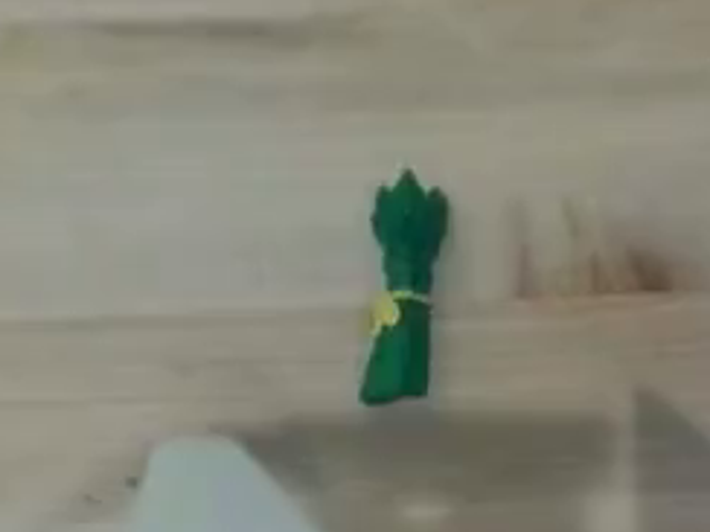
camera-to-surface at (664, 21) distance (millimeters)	540
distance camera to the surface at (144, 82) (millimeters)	539
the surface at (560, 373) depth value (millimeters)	488
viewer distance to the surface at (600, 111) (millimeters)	527
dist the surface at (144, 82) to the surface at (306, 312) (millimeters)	142
